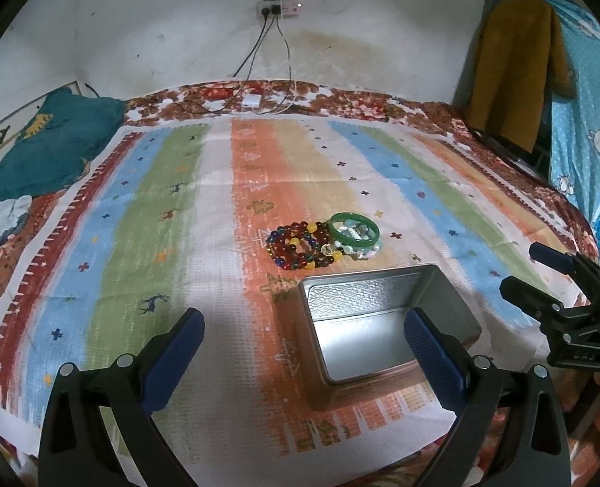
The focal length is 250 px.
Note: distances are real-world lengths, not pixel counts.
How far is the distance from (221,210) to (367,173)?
312 millimetres

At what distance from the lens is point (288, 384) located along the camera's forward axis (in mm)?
185

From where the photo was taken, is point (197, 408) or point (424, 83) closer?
point (197, 408)

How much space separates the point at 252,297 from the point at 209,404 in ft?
0.396

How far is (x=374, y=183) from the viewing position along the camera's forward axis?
47.0 centimetres

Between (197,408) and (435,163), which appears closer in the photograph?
(197,408)

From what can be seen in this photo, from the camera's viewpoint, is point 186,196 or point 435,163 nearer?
point 186,196

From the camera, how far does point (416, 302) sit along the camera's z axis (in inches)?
9.45

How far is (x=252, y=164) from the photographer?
1.552 feet

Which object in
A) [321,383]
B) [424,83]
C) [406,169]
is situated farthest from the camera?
[424,83]

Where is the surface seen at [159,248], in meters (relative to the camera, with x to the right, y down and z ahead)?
(-0.183, 0.007, 0.282)

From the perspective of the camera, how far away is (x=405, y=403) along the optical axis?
0.172 metres

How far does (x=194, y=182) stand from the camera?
405 mm

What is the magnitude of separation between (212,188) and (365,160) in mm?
356

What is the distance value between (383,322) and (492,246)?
31.4 centimetres

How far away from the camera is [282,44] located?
2.644ft

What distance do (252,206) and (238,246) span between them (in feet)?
0.302

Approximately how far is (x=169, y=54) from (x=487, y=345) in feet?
4.313

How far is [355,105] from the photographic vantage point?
90.8 cm

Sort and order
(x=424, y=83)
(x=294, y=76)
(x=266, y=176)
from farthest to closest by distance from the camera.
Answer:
(x=424, y=83) → (x=294, y=76) → (x=266, y=176)

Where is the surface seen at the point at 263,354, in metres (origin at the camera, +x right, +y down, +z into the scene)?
(-0.033, 0.100, 0.204)

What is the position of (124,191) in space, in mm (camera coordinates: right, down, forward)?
(-333, -98, 372)

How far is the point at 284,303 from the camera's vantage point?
0.250 metres
